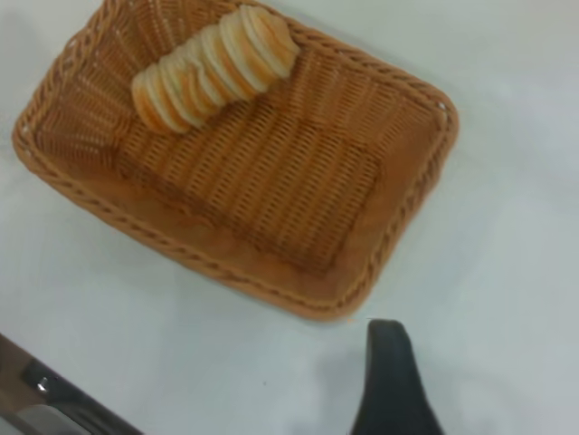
The camera is separated from the basket by 18.8 in.
The longest measurement of the bread near (x=230, y=62) is around 5.7 in.
